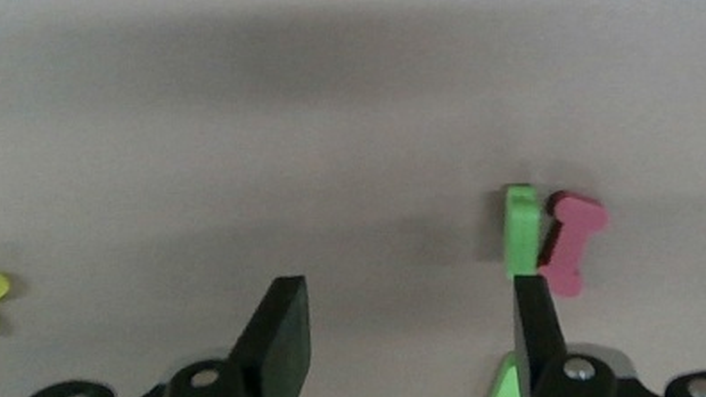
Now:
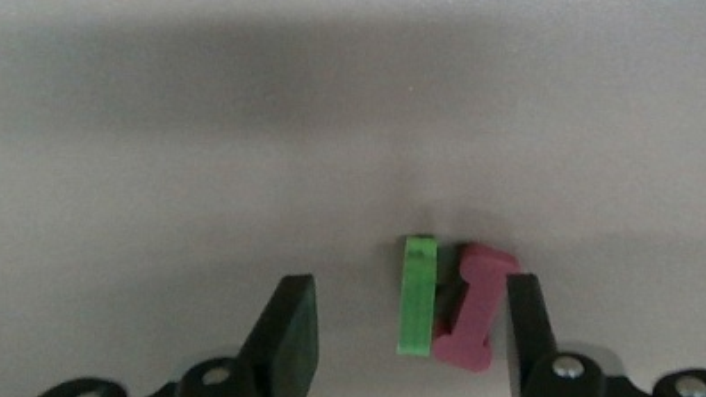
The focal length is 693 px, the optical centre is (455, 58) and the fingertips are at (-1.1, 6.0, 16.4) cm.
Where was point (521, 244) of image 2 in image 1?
[608, 192]
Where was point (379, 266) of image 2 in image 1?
[484, 209]
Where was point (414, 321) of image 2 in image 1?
[519, 253]
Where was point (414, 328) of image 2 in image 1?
[520, 259]
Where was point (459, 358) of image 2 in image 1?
[555, 285]
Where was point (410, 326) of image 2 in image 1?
[516, 257]
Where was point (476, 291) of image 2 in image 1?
[569, 229]
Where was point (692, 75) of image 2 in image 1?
out of view
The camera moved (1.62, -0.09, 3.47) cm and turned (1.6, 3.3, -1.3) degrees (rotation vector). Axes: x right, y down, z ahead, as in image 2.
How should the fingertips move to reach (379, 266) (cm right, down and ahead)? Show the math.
Match in image 1: (484, 209)
Lens distortion: small
Corrected for the turn = (484, 209) rotated by (-1.6, -3.3, 1.3) degrees = (440, 229)
Parallax in x = 440 - 379 = 61 px
Pixels from centre = 440 - 455 = -15 px
Depth = (focal length * move right - pixels from centre * move ahead) / parallax = (693 * 1.62 - (-15) * 3.47) / 61 = (1122.66 - (-52.05)) / 61 = 1174.71 / 61 = 19.3 cm
Right of the camera = (x - centre x) * depth / focal length = (379 - 455) * 19.3 / 693 = -2.1 cm
Down from the camera = (y - centre y) * depth / focal length = (266 - 58) * 19.3 / 693 = 5.8 cm
From the fingertips = (right, down, depth) - fingertips = (-2.1, 5.8, 19.3) - (-1.1, 6.0, 16.4) = (-1.0, -0.2, 2.9) cm
Between the fingers? no
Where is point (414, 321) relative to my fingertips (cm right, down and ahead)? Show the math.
Match in image 1: (519, 253)
Lens distortion: small
Corrected for the turn = (519, 253) rotated by (-1.6, -3.3, 1.3) degrees = (475, 274)
Parallax in x = 475 - 414 = 61 px
Pixels from centre = 475 - 455 = 20 px
Depth = (focal length * move right - pixels from centre * move ahead) / parallax = (693 * 1.62 - 20 * 3.47) / 61 = (1122.66 - 69.4) / 61 = 1053.26 / 61 = 17.3 cm
Right of the camera = (x - centre x) * depth / focal length = (414 - 455) * 17.3 / 693 = -1.0 cm
Down from the camera = (y - centre y) * depth / focal length = (321 - 58) * 17.3 / 693 = 6.6 cm
From the fingertips = (right, down, depth) - fingertips = (-1.0, 6.6, 17.3) - (-1.1, 6.0, 16.4) = (0.1, 0.6, 0.9) cm
Between the fingers? maybe
